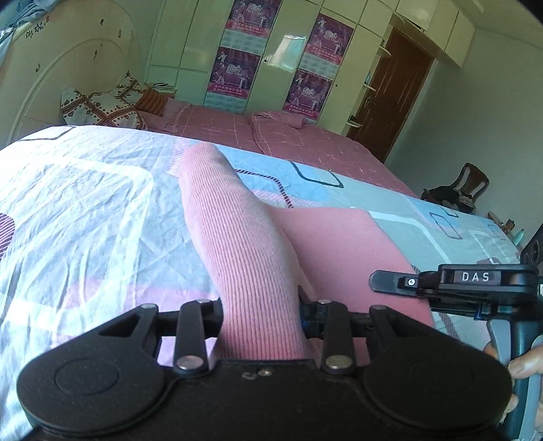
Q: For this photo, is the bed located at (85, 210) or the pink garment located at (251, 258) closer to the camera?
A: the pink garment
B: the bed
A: A: the pink garment
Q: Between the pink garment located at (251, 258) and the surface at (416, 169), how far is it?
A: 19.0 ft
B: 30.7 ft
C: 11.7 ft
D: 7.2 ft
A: C: 11.7 ft
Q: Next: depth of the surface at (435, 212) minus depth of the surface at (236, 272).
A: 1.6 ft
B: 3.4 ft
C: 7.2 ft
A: A: 1.6 ft
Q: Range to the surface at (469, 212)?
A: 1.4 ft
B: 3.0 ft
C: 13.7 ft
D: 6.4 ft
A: D: 6.4 ft
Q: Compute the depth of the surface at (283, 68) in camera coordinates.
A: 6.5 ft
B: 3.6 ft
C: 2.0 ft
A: A: 6.5 ft
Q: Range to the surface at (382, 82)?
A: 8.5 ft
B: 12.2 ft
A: A: 8.5 ft
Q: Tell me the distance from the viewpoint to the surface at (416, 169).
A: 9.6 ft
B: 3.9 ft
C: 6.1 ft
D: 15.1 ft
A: A: 9.6 ft
